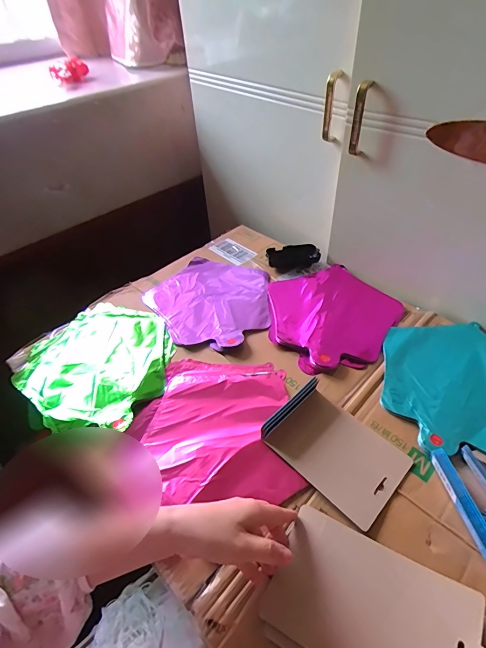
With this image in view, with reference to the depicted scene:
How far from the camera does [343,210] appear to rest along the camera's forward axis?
0.673 meters

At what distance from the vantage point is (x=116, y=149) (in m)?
1.010

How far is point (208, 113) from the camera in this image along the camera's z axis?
1001mm

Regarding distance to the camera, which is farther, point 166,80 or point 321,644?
point 166,80

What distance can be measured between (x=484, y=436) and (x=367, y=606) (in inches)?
9.92

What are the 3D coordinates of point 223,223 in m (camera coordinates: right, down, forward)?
(-0.066, -0.341, 1.202)

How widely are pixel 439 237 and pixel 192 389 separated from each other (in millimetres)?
487

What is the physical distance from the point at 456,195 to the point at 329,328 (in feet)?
0.952

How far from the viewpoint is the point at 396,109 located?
0.523 m

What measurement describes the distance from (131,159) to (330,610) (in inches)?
45.59

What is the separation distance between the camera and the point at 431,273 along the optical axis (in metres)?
0.637

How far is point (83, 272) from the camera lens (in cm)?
101.7

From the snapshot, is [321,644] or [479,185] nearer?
[321,644]

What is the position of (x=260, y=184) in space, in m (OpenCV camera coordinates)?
(0.060, -0.491, 1.248)

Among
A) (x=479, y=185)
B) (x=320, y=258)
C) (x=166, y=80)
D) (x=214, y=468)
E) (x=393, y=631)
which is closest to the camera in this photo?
(x=393, y=631)

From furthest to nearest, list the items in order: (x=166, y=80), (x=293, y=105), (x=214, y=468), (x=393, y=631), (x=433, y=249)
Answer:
(x=293, y=105), (x=166, y=80), (x=433, y=249), (x=214, y=468), (x=393, y=631)

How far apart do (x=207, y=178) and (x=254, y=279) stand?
541 millimetres

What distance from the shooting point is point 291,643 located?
340 mm

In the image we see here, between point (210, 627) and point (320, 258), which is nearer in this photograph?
point (210, 627)

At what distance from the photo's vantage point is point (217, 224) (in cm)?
118.9

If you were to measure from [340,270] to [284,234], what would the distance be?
2.259 ft

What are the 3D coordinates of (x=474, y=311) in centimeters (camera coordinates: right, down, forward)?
(41.1, -2.2, 62.9)

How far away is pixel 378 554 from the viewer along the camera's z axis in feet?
1.224
